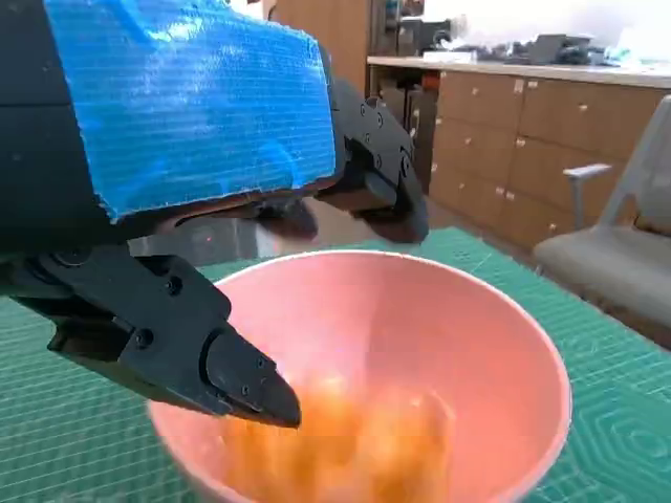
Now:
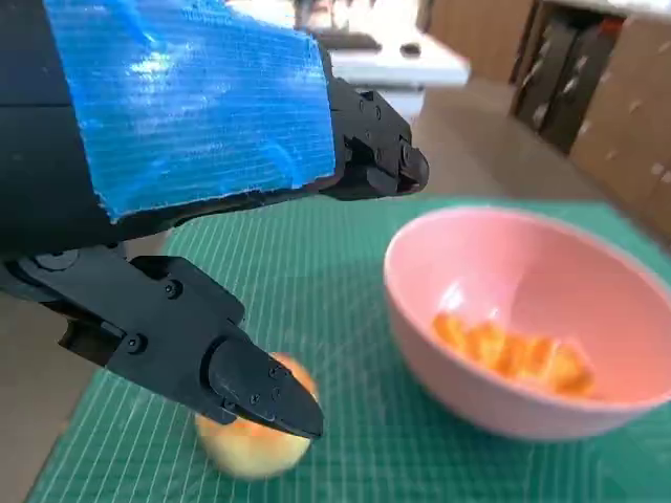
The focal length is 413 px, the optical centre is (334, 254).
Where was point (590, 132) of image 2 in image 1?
[439, 170]
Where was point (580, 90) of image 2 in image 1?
[421, 137]
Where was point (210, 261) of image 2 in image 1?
out of view
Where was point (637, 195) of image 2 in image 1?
[492, 216]
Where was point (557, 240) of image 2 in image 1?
[398, 270]
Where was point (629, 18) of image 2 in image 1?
[443, 70]
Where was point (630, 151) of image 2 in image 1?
[475, 179]
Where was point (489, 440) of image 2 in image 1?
out of view
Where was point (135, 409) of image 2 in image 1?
out of view
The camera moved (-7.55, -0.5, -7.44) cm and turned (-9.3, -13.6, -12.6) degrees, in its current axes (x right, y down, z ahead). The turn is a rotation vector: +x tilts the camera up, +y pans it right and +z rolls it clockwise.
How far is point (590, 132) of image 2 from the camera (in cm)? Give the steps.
Match in image 1: (439, 170)
Lens distortion: small
With the camera's turn undone = (439, 170) rotated by (9.3, 13.6, 12.6) degrees = (587, 126)
Shift in y = 126 - 132 = -6 px, too small to triangulate
Estimated depth ≈ 221.4 cm
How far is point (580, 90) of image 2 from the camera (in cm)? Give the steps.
Match in image 1: (421, 137)
Lens distortion: small
With the camera's turn undone = (421, 137) rotated by (9.3, 13.6, 12.6) degrees = (576, 83)
Shift in y = 83 - 90 = -7 px, too small to triangulate
Estimated depth ≈ 237.6 cm
